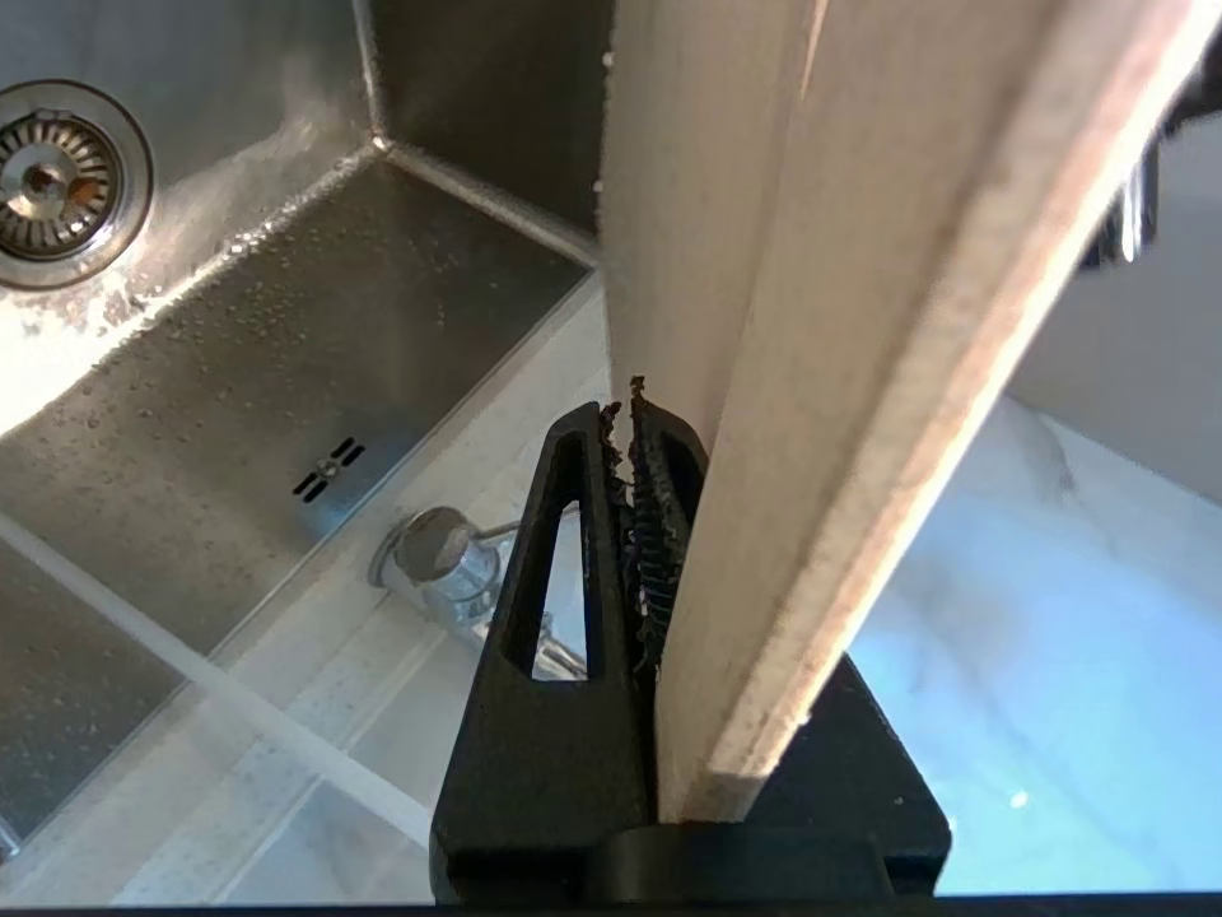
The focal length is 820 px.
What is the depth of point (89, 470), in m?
0.482
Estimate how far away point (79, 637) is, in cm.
43.7
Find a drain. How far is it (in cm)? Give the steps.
Location: (43, 186)
Edges: (43, 82), (43, 288)
Size in pixels = 288 - 82 = 206 px
True size ≈ 11.1 cm
Distance = focal length · true size / size in pixels = 820 · 11.1 / 206 = 44.2 cm
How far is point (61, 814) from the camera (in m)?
0.395
